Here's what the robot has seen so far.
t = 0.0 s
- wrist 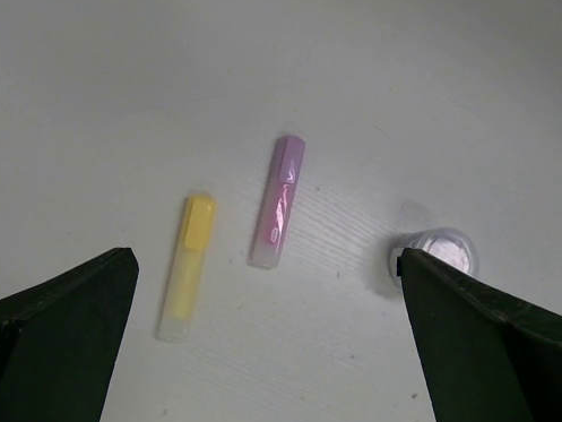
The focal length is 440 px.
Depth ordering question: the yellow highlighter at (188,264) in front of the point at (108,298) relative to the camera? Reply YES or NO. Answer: NO
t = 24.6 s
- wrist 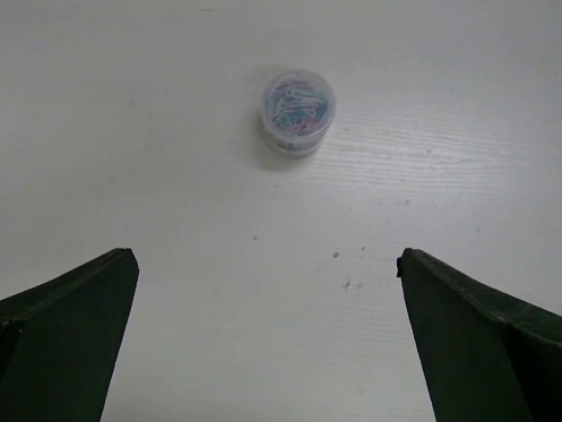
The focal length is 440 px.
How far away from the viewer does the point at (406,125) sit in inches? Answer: 15.7
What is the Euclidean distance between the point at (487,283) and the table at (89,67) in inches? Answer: 15.8
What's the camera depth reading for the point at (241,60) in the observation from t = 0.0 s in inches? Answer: 15.8
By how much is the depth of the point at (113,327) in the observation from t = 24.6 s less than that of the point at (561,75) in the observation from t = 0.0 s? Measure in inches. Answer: 14.5
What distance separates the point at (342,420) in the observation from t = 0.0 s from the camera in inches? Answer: 14.9
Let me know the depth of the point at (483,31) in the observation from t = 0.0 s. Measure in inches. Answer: 18.9
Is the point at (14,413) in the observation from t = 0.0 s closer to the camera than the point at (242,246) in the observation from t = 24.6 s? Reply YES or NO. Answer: YES
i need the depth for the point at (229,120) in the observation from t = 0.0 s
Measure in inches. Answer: 15.4
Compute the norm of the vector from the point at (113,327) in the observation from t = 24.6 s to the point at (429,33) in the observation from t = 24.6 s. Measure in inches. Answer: 15.5
